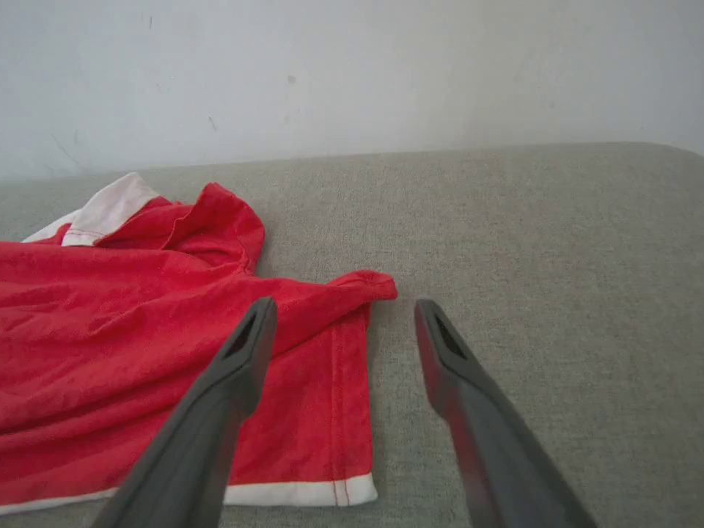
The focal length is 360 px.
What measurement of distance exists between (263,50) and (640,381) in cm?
46.7

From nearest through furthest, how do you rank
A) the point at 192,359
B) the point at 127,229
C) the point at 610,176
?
the point at 192,359
the point at 127,229
the point at 610,176

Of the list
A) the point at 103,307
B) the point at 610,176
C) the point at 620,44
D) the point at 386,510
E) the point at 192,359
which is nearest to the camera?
the point at 386,510

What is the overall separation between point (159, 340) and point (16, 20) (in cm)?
51.1

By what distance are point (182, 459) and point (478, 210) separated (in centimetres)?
26.5

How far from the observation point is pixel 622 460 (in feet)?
0.50

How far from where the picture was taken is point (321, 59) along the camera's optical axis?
0.42 meters

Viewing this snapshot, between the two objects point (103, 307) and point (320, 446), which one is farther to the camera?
point (103, 307)

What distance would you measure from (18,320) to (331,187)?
0.24 meters

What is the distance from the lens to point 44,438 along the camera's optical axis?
0.530 feet

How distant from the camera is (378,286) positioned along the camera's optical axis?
207 mm

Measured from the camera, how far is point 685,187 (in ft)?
0.96

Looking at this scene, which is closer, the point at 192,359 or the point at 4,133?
the point at 192,359

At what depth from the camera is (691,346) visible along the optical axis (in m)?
0.19

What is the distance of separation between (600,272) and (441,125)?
31.0cm

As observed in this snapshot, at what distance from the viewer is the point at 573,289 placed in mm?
217

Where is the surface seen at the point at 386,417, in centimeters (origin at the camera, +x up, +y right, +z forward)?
(-7.3, 1.6, 17.2)

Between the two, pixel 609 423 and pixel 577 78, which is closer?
pixel 609 423

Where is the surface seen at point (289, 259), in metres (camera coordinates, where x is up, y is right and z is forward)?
(0.003, -0.044, 0.254)

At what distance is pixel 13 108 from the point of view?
50.2 centimetres

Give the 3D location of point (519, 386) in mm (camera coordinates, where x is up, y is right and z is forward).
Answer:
(-60, 82, 177)

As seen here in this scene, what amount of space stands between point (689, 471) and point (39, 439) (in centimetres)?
28.8

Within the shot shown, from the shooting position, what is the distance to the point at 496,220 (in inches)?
10.60
